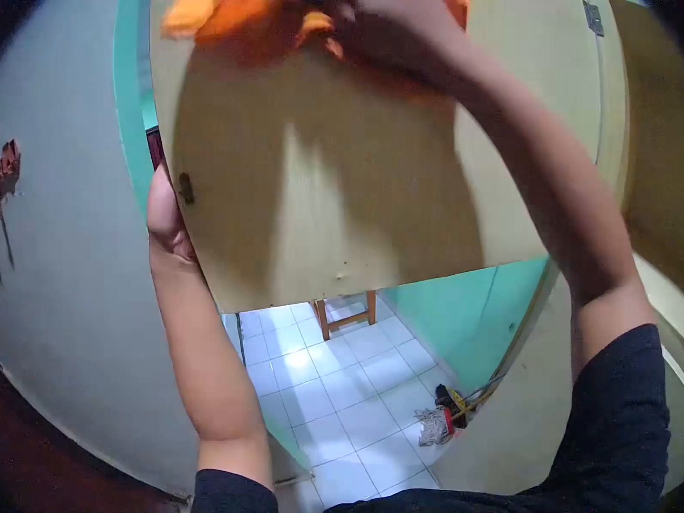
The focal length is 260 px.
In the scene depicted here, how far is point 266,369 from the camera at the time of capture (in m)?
1.821

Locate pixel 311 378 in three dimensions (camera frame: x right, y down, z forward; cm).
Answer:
(-21.6, 84.8, 168.9)

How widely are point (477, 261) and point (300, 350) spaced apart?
6.216 feet

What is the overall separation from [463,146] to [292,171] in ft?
0.519

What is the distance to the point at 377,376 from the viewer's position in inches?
64.45

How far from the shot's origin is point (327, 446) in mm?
1242

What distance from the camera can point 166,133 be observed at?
158 mm

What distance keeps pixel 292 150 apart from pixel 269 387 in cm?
183.5

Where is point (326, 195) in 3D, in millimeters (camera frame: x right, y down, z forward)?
(-13, -51, 214)

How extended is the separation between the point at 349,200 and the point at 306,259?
0.224 ft

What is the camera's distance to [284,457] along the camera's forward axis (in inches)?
29.79

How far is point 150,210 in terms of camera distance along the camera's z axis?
0.182 m

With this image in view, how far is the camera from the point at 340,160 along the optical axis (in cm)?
20.0

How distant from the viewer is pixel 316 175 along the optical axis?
0.203 meters

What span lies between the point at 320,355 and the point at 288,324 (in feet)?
1.575

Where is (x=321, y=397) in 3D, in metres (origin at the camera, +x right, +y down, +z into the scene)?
(-0.135, 0.931, 1.559)

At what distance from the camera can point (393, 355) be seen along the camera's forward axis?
176.3cm

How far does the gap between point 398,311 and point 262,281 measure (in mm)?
1964
